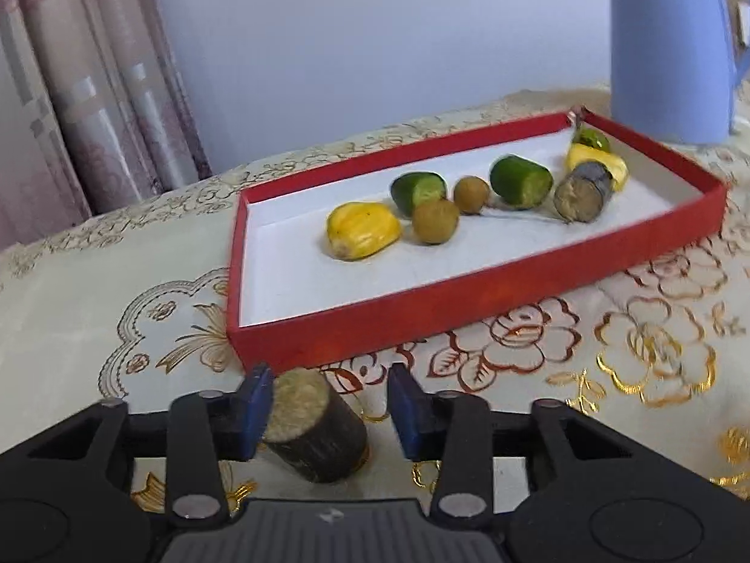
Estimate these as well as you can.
Reading this image like a line of English text, which would you reach first, the yellow pod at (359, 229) or the blue kettle?
A. the blue kettle
B. the yellow pod
B.
In image pixel coordinates, with x growing rightward, does the yellow pod have a smaller x value than the blue kettle?
A. yes
B. no
A.
A graduated filter darkens the photo progressively toward its bottom edge. Which of the blue kettle or the yellow pod gets darkened more?
A. the blue kettle
B. the yellow pod
B.
If y counts upward from the bottom of the image, does min(y of the yellow pod, y of the blue kettle) equal the y of the yellow pod?
A. yes
B. no
A.
